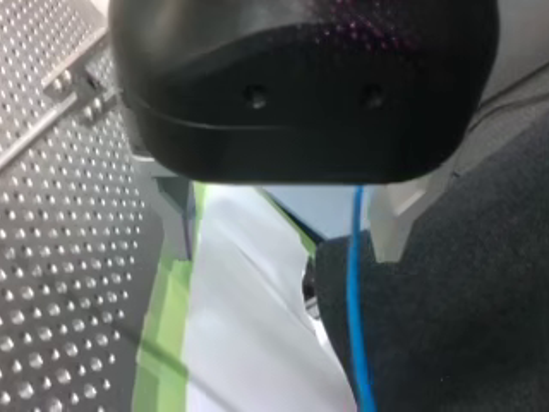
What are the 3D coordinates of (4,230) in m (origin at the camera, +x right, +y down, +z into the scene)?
(-0.171, 0.016, 0.322)

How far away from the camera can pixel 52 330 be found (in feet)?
1.016

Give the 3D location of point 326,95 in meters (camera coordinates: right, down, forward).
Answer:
(0.008, -0.017, 0.082)

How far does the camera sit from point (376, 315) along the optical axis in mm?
746

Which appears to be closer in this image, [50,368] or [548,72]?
[50,368]

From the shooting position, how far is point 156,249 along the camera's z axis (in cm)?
46.2

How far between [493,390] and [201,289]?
383 millimetres

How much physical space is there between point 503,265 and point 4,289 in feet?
1.960

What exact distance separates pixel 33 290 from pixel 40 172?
0.109 meters

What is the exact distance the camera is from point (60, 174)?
0.405 metres

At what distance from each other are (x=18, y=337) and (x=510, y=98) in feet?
3.649

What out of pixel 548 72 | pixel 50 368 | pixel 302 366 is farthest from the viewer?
pixel 548 72

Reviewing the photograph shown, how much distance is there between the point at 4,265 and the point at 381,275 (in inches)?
22.55

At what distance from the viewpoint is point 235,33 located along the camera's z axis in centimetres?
7.4

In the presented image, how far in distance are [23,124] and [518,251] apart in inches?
23.36

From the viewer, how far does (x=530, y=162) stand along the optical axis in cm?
74.8

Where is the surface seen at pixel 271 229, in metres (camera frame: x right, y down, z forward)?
(-0.004, 0.035, 0.778)

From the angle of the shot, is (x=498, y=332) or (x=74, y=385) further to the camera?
(x=498, y=332)

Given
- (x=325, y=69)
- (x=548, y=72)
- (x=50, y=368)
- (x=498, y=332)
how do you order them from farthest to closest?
(x=548, y=72) > (x=498, y=332) > (x=50, y=368) > (x=325, y=69)

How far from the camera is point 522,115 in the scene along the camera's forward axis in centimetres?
109.1

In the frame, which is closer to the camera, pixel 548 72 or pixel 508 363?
pixel 508 363

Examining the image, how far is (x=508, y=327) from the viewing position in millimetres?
656

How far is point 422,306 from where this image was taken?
0.720 meters
